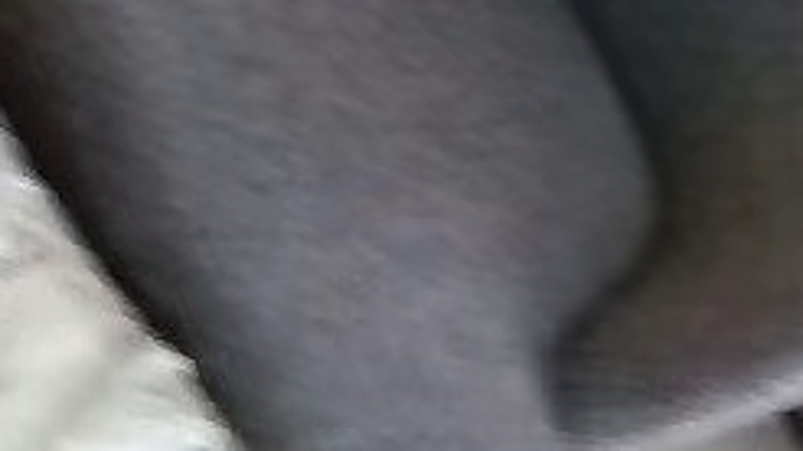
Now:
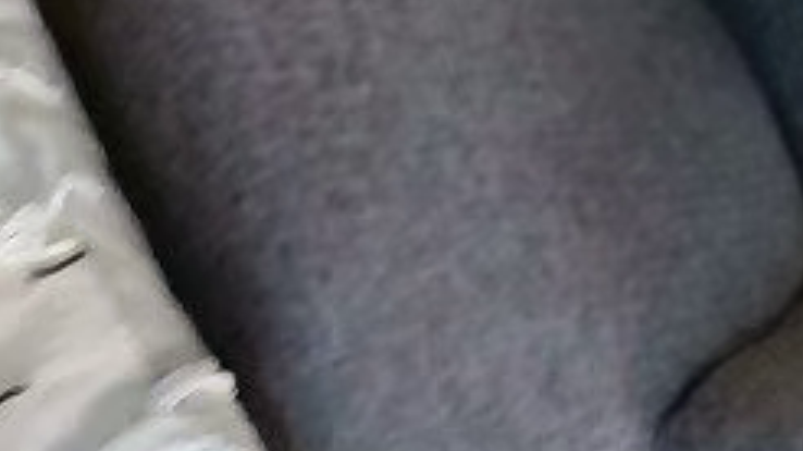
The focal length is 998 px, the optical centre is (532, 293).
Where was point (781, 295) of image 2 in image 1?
[635, 248]
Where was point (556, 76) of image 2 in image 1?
[430, 58]
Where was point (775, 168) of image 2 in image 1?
[619, 132]
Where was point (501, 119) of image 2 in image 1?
[389, 101]
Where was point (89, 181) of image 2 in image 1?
[21, 178]
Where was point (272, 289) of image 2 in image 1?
[203, 271]
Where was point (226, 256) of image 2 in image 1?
[154, 242]
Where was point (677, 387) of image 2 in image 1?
[560, 338]
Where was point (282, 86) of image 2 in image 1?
[193, 81]
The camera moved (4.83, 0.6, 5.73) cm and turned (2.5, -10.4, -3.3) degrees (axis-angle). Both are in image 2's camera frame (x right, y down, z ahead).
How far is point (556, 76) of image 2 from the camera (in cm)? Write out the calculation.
Match in image 1: (430, 58)
Lens distortion: small
With the camera's turn undone = (430, 58) rotated by (-2.5, 10.4, 3.3) degrees = (624, 104)
Shift in x = 624 - 556 = 68 px
Pixels from centre = 624 - 532 = 92 px
Depth = (focal length · move right - pixels from centre · move ahead) / shift = (998 · 4.83 - 92 · 5.73) / 68 = (4820.34 - 527.16) / 68 = 4293.18 / 68 = 63.1 cm
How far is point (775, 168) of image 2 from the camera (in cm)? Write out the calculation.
Match in image 1: (619, 132)
Lens distortion: small
With the camera's turn undone = (619, 132) rotated by (-2.5, 10.4, 3.3) degrees = (814, 183)
Shift in x = 814 - 775 = 39 px
Pixels from centre = 814 - 532 = 282 px
Depth = (focal length · move right - pixels from centre · move ahead) / shift = (998 · 4.83 - 282 · 5.73) / 39 = (4820.34 - 1615.86) / 39 = 3204.48 / 39 = 82.2 cm
